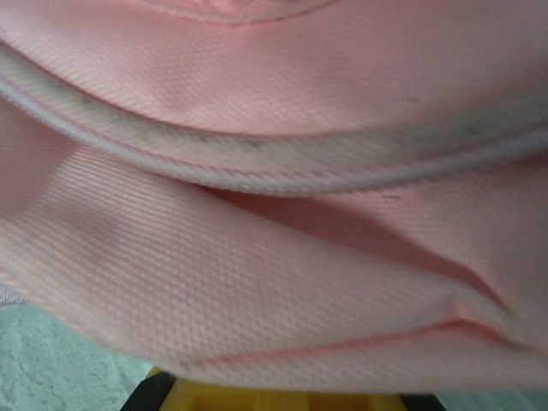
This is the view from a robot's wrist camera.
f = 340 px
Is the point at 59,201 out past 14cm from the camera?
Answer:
no
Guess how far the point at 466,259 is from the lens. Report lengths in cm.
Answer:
around 6.6cm
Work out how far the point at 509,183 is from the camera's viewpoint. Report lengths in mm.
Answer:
around 66mm
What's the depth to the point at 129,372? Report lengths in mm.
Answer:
around 132mm
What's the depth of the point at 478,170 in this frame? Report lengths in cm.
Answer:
around 6.6cm
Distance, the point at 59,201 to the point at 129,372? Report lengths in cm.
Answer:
around 9.1cm
